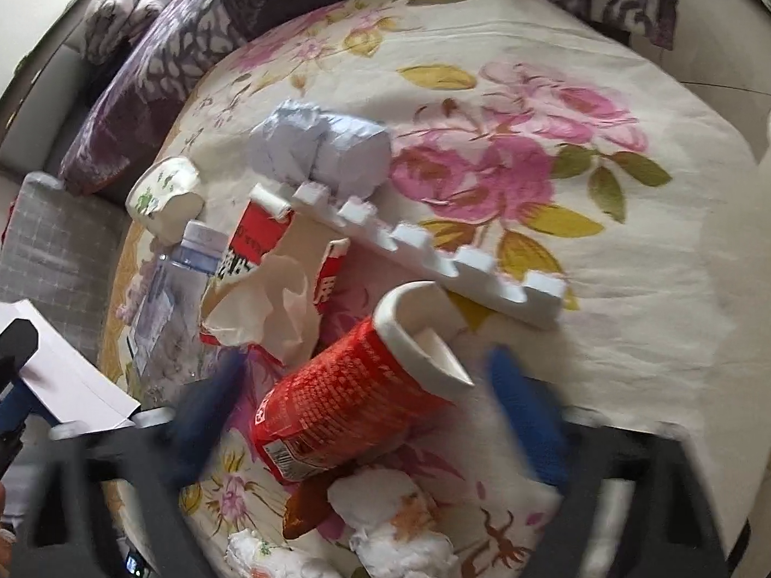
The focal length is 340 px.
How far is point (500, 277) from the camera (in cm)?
12.4
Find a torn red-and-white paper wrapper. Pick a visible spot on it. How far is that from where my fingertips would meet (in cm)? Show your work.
Where the fingertips would meet: at (373, 354), depth ≈ 12.9 cm
Torn red-and-white paper wrapper: at (265, 300), depth ≈ 14.6 cm
Ahead = object depth - fingertip depth = 14.6 - 12.9 = 1.7 cm
Right of the fingertips ≈ -4.8 cm
Down from the fingertips ≈ -1.9 cm
Straight-line distance = √(ahead² + right² + down²) = √(1.7² + (-4.8)² + (-1.9)²) = 5.4 cm
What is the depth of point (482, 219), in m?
0.148
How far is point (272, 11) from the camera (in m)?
0.321
